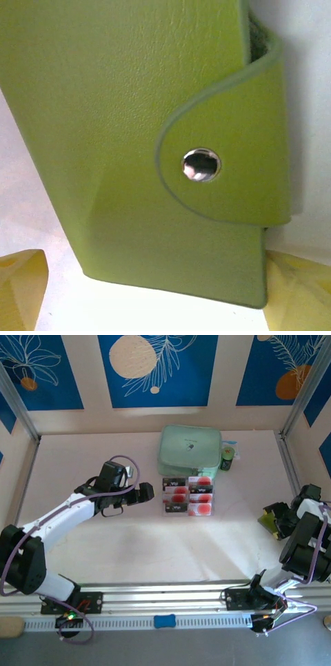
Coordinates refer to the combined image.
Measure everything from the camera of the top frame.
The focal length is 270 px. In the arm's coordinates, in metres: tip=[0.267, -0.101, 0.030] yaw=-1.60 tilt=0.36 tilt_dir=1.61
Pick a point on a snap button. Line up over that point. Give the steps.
Snap button: pixel (202, 165)
Where the gripper would land: (151, 261)
Gap right in the picture: about 0.014 m
Gap up in the picture: about 0.040 m
Picture right, in the arm's axes = (cos(yaw), sin(yaw)) = (cos(-1.60), sin(-1.60)) = (-0.029, -1.000)
Picture up, in the arm's axes = (-sin(yaw), cos(yaw)) = (1.000, -0.029)
Move = gap right * picture right + gap up * picture up = 0.014 * (-0.029, -1.000) + 0.040 * (1.000, -0.029) = (0.040, -0.015) m
New position = tip + move = (0.267, -0.101) + (0.040, -0.015) = (0.307, -0.116) m
Distance to move = sqrt(0.040^2 + (-0.015)^2) = 0.043 m
Already lined up (within 0.02 m)? 0.043 >= 0.02, so no
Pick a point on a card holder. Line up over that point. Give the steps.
Card holder: pixel (121, 124)
Where the gripper would land: (151, 261)
Gap right in the picture: about -0.009 m
Gap up in the picture: about 0.049 m
Picture right, in the arm's axes = (cos(yaw), sin(yaw)) = (cos(-1.60), sin(-1.60)) = (-0.029, -1.000)
Picture up, in the arm's axes = (-sin(yaw), cos(yaw)) = (1.000, -0.029)
Move = gap right * picture right + gap up * picture up = -0.009 * (-0.029, -1.000) + 0.049 * (1.000, -0.029) = (0.049, 0.008) m
New position = tip + move = (0.267, -0.101) + (0.049, 0.008) = (0.316, -0.093) m
Distance to move = sqrt(0.049^2 + 0.008^2) = 0.050 m
Already lined up (within 0.02 m)? 0.050 >= 0.02, so no
